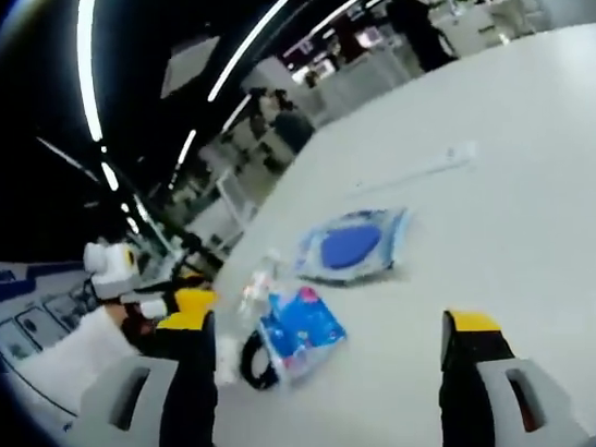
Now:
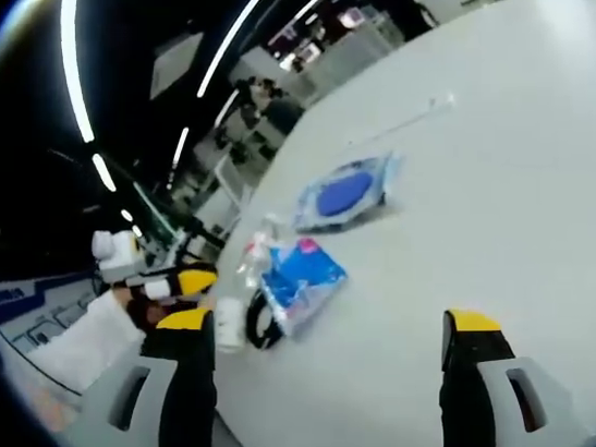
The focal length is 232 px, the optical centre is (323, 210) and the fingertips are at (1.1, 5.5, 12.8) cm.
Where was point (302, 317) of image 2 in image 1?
[299, 372]
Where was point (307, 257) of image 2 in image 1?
[308, 308]
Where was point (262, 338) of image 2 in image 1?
[258, 380]
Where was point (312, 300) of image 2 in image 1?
[310, 357]
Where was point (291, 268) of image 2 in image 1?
[290, 317]
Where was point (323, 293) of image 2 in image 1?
[321, 354]
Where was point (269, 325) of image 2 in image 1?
[266, 369]
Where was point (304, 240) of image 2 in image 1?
[306, 288]
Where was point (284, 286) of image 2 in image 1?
[283, 334]
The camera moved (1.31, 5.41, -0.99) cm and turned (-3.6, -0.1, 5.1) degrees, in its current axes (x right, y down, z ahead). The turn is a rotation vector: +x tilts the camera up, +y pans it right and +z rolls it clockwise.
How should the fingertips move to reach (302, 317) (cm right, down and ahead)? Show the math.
Match in image 1: (299, 372)
Lens distortion: too large to triangulate
Estimated depth ≈ 25.0 cm
Right of the camera ≈ -2.4 cm
Down from the camera ≈ 12.6 cm
Offset = (right, down, depth) - fingertips = (-2.4, 12.6, 25.0) - (1.1, 5.5, 12.8) = (-3.5, 7.1, 12.2) cm
Would the fingertips close on that exact spot? no
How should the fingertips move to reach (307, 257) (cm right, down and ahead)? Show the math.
Match in image 1: (308, 308)
Lens distortion: too large to triangulate
Estimated depth ≈ 33.2 cm
Right of the camera ≈ -2.2 cm
Down from the camera ≈ 7.0 cm
Offset = (right, down, depth) - fingertips = (-2.2, 7.0, 33.2) - (1.1, 5.5, 12.8) = (-3.3, 1.5, 20.4) cm
Would the fingertips close on that exact spot? no
